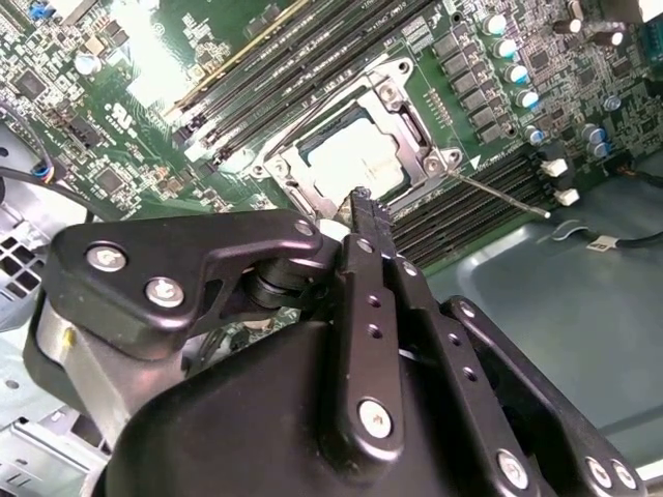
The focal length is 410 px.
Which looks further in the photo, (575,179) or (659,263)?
(575,179)

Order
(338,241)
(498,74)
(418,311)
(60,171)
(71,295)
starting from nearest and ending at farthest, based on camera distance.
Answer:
(71,295) → (418,311) → (338,241) → (498,74) → (60,171)

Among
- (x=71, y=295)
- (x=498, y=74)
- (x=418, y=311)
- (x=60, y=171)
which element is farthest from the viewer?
(x=60, y=171)

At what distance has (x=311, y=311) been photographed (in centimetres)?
11.5

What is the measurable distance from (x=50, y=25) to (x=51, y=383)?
193 millimetres

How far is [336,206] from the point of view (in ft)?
0.768

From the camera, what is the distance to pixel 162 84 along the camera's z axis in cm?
20.8

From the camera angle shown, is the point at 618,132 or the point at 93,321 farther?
the point at 618,132

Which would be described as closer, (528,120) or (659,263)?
(659,263)

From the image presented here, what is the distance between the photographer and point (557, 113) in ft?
0.706

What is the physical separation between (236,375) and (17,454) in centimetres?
24.7

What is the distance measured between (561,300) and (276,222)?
159 millimetres

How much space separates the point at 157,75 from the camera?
206 millimetres

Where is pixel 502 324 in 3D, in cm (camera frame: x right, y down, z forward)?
(8.8, 4.0, 20.8)

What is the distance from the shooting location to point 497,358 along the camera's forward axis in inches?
4.14

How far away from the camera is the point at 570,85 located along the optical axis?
0.684ft

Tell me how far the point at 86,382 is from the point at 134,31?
0.615 feet

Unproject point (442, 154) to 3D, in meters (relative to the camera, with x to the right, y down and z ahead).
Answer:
(0.062, -0.050, 0.226)

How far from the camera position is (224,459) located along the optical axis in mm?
53

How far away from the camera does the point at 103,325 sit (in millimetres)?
66

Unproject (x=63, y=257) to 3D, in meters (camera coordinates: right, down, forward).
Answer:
(-0.043, 0.002, 0.066)

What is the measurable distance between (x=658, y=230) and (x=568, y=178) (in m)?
0.048

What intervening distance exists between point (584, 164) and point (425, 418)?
0.213 metres
